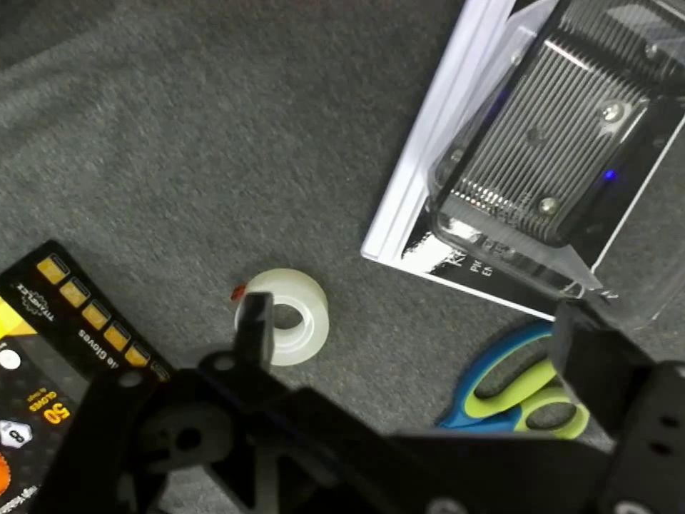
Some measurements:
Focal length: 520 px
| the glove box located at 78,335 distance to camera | 277 millimetres |
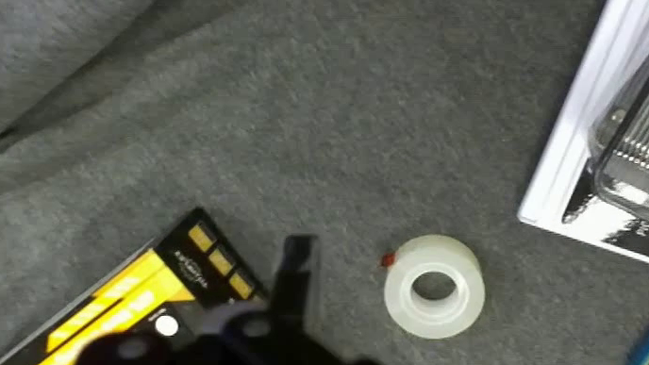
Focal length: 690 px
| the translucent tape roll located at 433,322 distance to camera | 377 millimetres |
